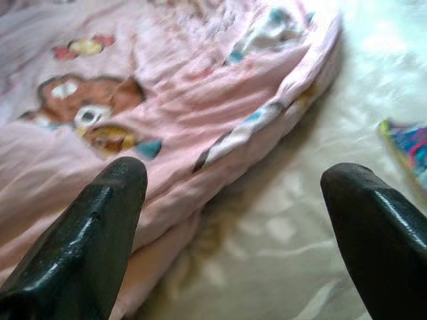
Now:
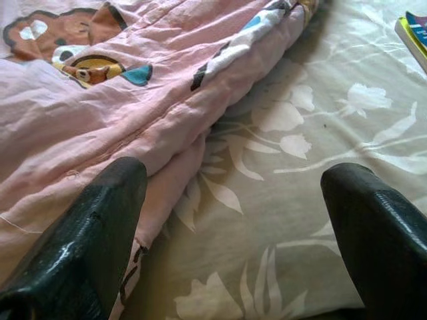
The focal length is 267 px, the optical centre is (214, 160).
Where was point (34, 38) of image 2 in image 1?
[63, 97]
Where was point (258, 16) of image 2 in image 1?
[258, 112]
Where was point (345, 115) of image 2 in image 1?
hidden
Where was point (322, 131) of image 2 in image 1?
[306, 217]
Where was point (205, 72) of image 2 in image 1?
[207, 156]
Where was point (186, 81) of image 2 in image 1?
[190, 162]
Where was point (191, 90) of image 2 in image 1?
[193, 171]
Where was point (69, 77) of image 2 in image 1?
[87, 146]
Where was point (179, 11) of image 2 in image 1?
[192, 95]
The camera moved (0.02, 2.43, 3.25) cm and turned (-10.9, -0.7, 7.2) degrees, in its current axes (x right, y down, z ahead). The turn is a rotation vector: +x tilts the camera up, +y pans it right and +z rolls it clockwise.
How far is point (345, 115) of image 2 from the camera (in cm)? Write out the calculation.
Same point in image 1: hidden, so can't triangulate
Depth by eye ~ 28.1 cm
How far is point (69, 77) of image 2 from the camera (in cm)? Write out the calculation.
Same point in image 1: (87, 146)
Lens distortion: small
With the camera's turn undone = (87, 146) rotated by (10.9, 0.7, -7.2) degrees = (84, 111)
Shift in y = 111 - 77 = 34 px
Pixels from centre = 111 - 160 = -49 px
Depth = (focal length * move down - pixels from centre * move ahead) / shift = (267 * 2.43 - (-49) * 3.25) / 34 = (648.81 - (-159.25)) / 34 = 808.06 / 34 = 23.8 cm
